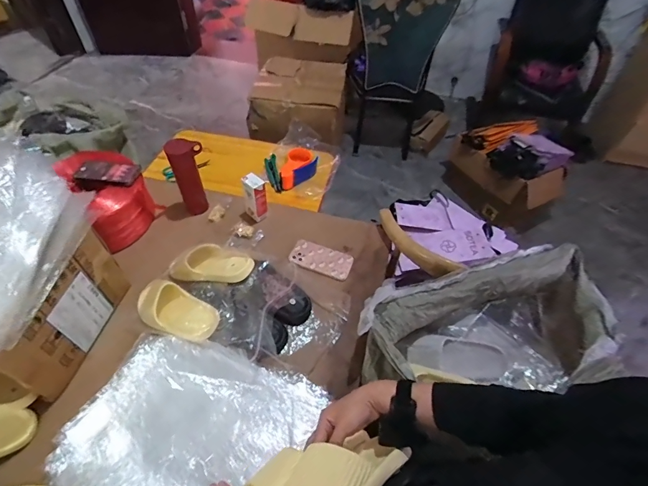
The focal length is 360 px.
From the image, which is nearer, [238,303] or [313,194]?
[238,303]

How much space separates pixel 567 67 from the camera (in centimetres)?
171.7

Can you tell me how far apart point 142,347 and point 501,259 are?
0.826 meters

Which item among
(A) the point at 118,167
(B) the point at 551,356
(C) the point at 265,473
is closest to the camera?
(C) the point at 265,473

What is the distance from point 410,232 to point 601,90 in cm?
138.7

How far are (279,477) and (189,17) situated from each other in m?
2.759

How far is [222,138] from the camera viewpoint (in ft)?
3.901

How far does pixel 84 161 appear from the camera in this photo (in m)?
0.929

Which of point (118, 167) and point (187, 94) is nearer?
point (118, 167)

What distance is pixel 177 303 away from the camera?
785mm

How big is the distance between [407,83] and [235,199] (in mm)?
1154

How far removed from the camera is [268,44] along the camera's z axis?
2.077m

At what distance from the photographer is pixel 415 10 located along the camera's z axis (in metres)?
1.420

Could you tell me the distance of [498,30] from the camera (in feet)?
6.188

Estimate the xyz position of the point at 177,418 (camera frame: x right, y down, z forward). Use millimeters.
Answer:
(-271, 324, 668)

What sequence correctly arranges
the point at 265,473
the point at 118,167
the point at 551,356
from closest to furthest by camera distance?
the point at 265,473
the point at 551,356
the point at 118,167

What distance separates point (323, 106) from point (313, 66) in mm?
277

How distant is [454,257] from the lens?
1031mm

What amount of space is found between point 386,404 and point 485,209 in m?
1.538

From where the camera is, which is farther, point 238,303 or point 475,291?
point 475,291

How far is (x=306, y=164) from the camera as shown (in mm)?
1111

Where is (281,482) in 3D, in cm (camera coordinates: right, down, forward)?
(-5.8, 32.7, 49.4)

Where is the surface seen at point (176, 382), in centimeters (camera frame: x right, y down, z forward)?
(-28.3, 26.8, 69.1)
